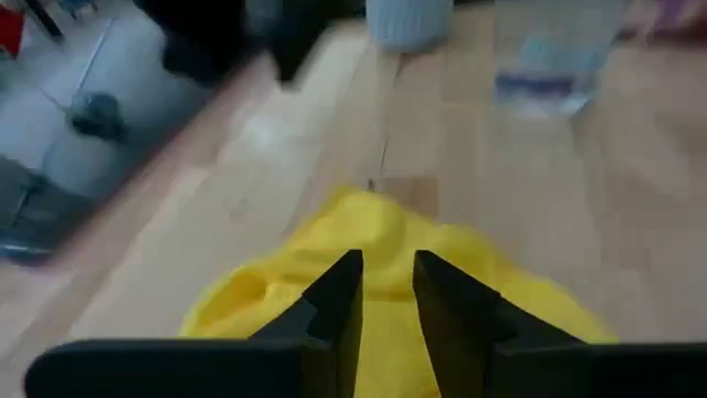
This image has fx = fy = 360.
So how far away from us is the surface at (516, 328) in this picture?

60 mm.

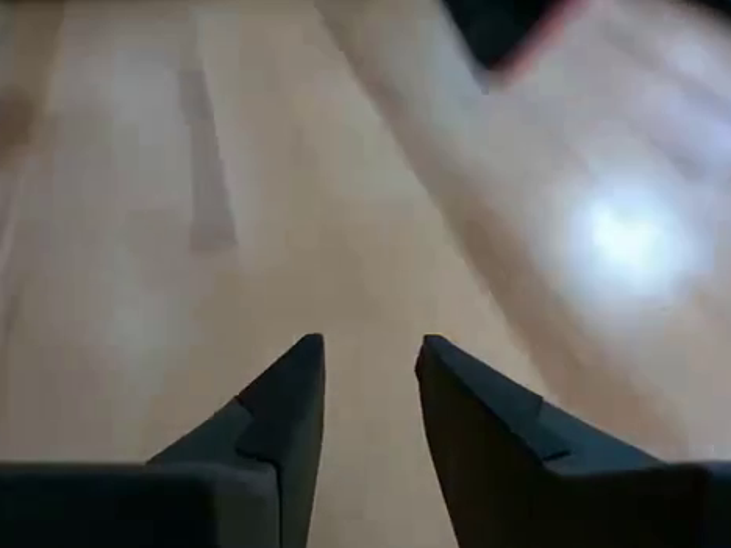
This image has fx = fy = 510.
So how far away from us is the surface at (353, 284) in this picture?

206 mm.

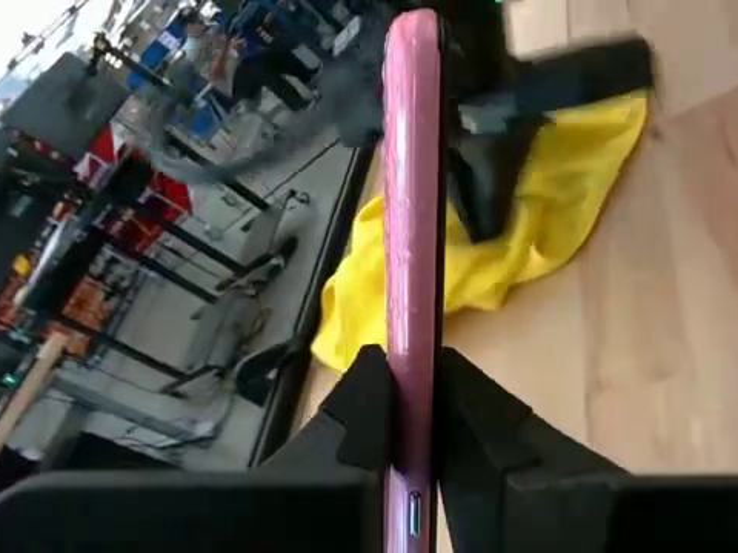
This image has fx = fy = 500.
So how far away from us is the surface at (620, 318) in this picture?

236 mm.

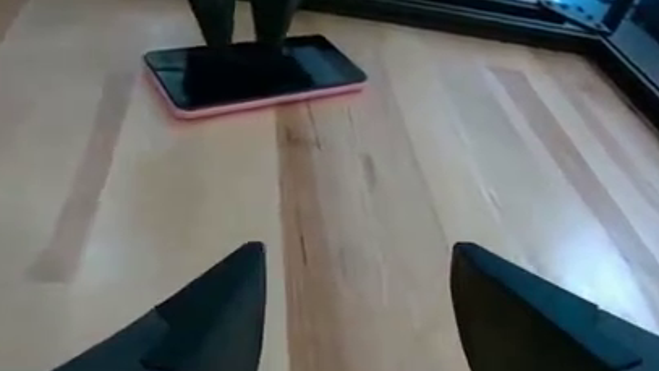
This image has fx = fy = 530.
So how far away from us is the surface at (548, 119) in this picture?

422 mm.

